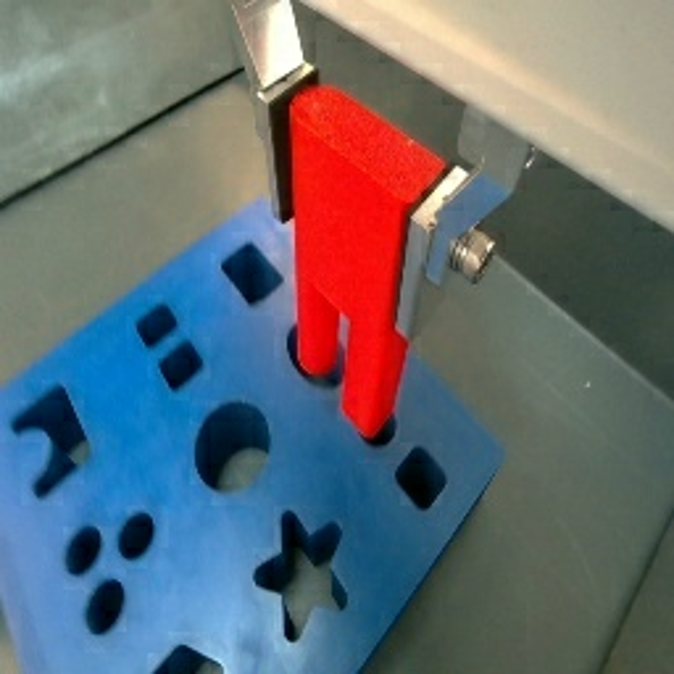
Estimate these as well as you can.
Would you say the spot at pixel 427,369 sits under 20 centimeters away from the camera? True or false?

false

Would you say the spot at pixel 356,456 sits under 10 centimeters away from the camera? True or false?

false

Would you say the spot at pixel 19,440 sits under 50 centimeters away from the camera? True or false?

true

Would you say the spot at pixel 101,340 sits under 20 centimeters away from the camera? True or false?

false

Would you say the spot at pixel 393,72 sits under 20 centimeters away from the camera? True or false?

false

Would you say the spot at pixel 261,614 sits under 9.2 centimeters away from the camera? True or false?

false

